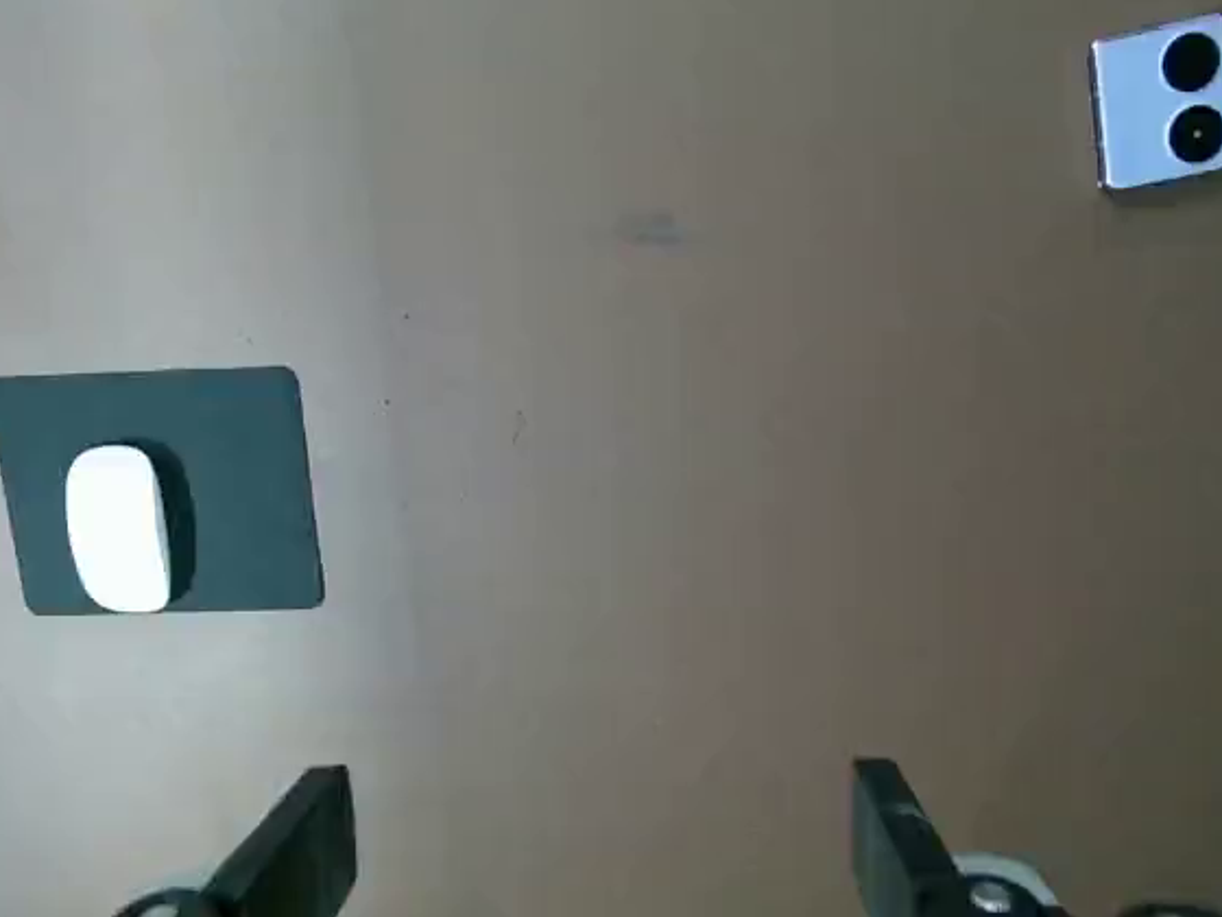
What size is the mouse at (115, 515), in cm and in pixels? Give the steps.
Real size ≈ 11.0 cm
Edge pixels: (107, 447), (127, 612)
Size in the image = √((127 − 107)² + (612 − 447)²) = 166 px
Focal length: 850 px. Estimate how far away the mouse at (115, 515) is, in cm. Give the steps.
Distance = focal length × real size ÷ size in the image = 850 × 11.0 ÷ 166 = 56.3 cm
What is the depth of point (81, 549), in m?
0.55
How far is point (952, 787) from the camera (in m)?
0.58
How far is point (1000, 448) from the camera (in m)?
0.54
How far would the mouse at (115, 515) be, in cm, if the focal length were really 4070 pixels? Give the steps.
Distance = focal length × real size ÷ size in the image = 4070 × 11.0 ÷ 166 = 269.7 cm
